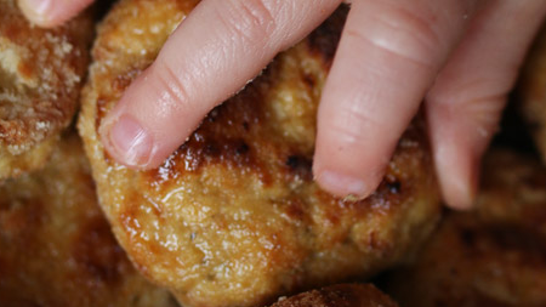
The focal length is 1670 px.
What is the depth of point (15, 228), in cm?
24.5
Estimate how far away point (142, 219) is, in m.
0.23
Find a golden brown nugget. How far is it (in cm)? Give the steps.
Pixel: (242, 168)
Opposite edges: (101, 22), (348, 276)
Size in pixels = √((348 - 101)² + (276 - 22)²) = 354 px
True size ≈ 5.0 cm
Distance = focal length × true size / size in pixels = 1670 × 5.0 / 354 = 23.6 cm
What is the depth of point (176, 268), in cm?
23.3
